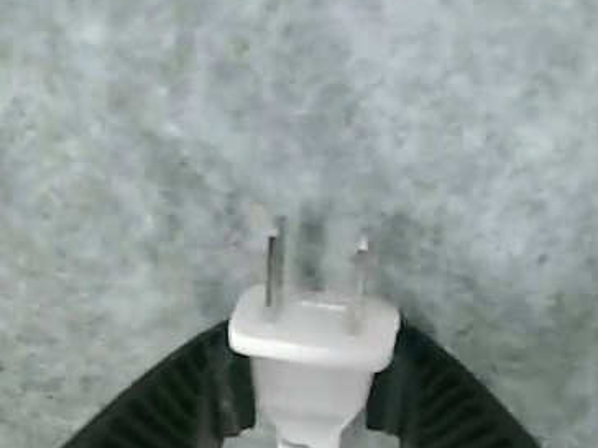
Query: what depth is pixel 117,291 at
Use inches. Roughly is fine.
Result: 5 inches.
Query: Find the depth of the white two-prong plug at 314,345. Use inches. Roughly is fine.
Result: 4 inches.
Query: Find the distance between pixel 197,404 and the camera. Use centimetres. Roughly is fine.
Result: 10 centimetres.
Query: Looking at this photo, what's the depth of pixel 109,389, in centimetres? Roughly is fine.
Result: 13 centimetres.
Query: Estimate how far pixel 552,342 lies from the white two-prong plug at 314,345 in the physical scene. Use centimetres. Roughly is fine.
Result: 4 centimetres.
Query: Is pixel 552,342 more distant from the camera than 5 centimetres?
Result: Yes.
